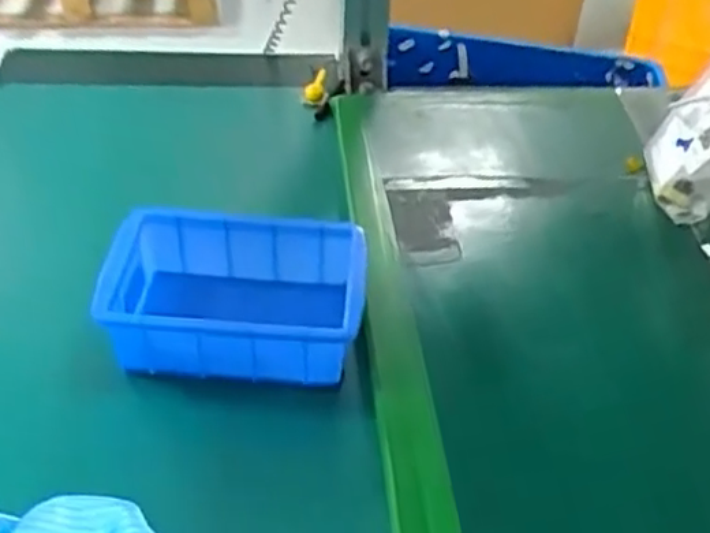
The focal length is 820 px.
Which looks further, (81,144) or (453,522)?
(81,144)

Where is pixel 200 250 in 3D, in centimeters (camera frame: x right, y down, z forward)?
(-9.8, -1.0, 52.8)

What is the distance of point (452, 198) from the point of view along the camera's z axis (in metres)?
0.597

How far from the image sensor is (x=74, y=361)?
933 millimetres

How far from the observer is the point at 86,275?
87.0cm

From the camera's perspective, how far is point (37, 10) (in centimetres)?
213.8

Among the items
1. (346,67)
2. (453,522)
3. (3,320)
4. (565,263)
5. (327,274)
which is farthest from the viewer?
(3,320)

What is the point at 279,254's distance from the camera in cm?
52.3

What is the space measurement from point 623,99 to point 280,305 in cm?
36.8

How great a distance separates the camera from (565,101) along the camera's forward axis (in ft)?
2.313

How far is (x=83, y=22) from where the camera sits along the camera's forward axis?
7.007 ft

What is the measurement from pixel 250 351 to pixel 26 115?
0.378m

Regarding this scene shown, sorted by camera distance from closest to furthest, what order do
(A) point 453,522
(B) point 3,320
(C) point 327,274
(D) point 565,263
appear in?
(A) point 453,522, (C) point 327,274, (D) point 565,263, (B) point 3,320

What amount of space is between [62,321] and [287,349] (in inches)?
20.82

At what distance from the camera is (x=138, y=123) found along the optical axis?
729 mm

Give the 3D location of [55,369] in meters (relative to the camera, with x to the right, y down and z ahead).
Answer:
(-0.336, 0.116, 0.940)

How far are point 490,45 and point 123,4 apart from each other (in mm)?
1315

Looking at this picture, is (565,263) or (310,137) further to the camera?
(310,137)

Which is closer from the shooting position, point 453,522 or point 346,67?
point 453,522

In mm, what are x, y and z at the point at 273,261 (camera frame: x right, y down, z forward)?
(-51, -3, 524)

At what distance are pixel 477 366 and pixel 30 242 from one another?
518 millimetres

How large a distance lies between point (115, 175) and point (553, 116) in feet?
1.334

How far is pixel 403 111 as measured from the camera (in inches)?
26.39
